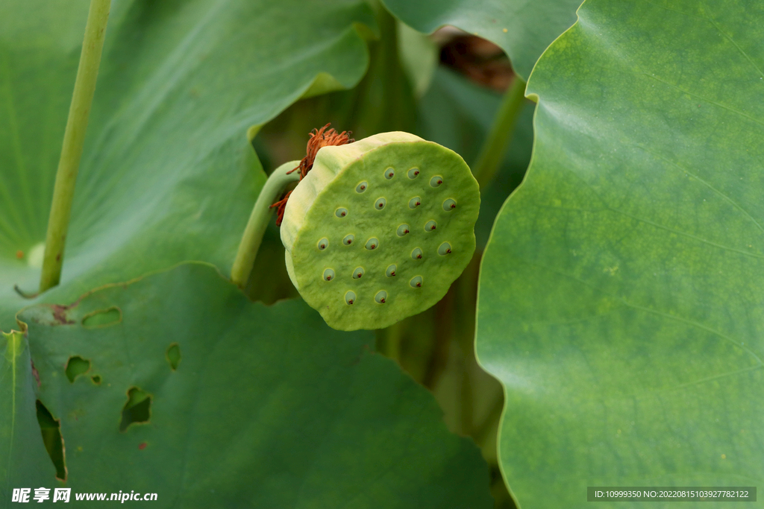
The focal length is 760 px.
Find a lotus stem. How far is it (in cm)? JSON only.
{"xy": [261, 220], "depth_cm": 36.8}
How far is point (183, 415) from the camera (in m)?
0.381
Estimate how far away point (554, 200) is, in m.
0.331
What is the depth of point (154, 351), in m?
0.387
